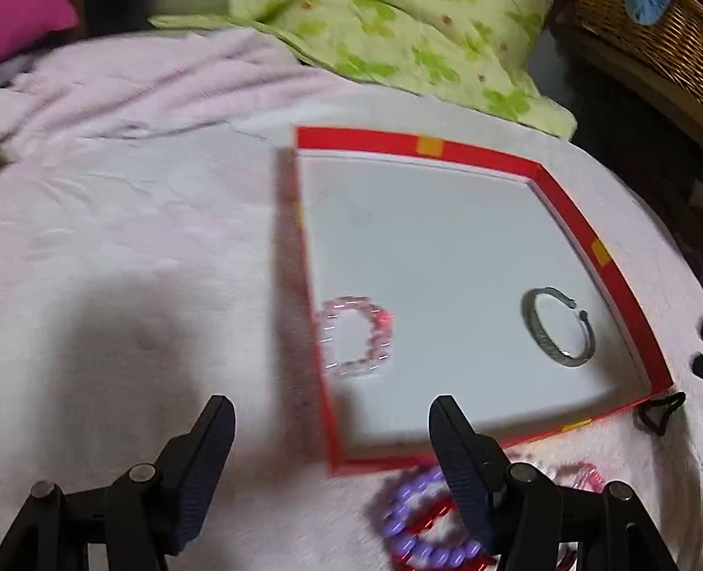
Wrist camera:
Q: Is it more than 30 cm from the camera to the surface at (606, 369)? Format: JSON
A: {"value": false}
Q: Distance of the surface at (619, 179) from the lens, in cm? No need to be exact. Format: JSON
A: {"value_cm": 55}
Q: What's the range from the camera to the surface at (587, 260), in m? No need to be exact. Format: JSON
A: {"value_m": 0.29}
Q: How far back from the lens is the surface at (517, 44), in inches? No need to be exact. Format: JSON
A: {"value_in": 25}
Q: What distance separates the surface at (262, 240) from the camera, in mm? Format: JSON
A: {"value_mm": 231}
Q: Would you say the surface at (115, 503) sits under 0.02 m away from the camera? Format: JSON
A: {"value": false}
